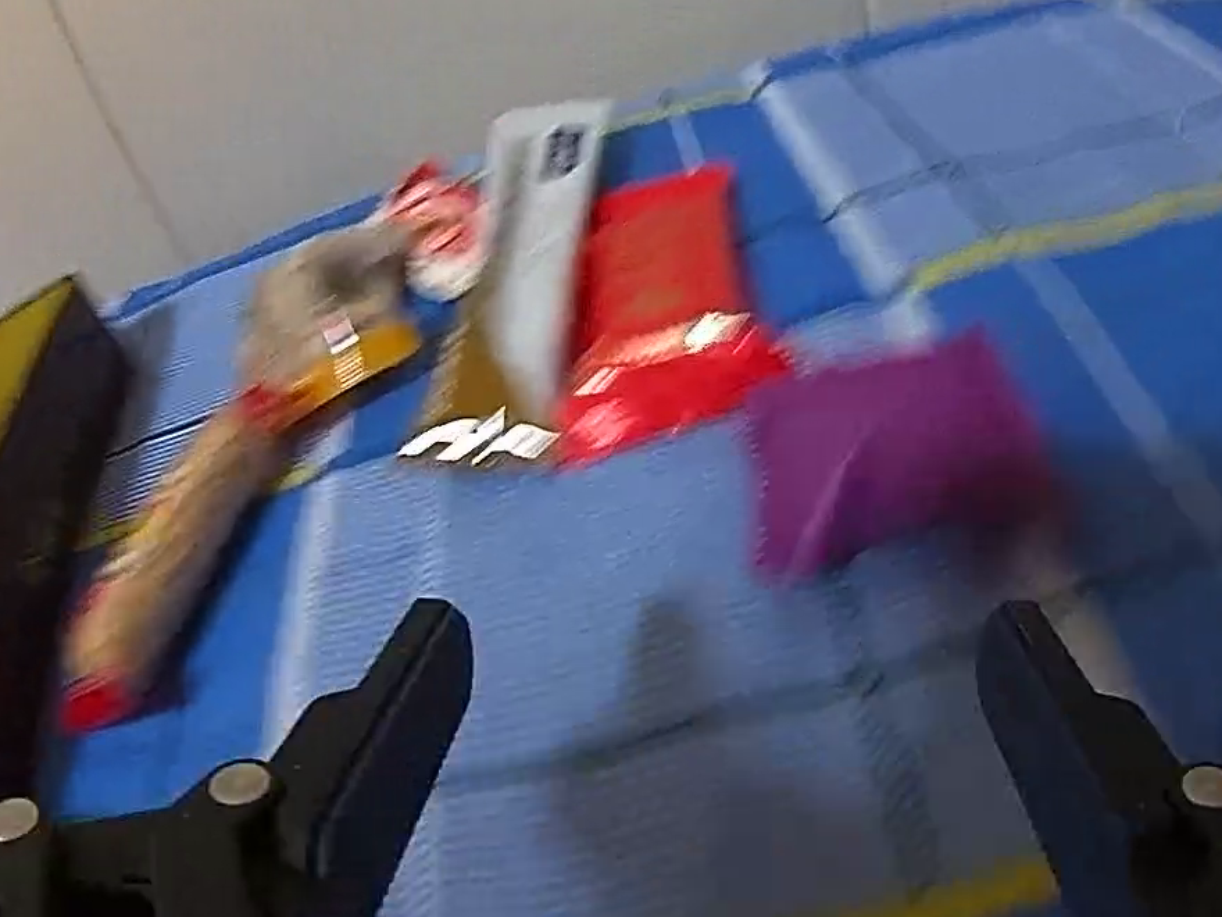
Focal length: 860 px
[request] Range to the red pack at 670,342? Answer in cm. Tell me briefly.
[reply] 21.6 centimetres.
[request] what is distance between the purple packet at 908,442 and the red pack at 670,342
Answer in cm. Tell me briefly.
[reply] Best guess: 7.6 centimetres.
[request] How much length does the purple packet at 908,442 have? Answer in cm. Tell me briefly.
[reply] Somewhere around 5.8 centimetres.
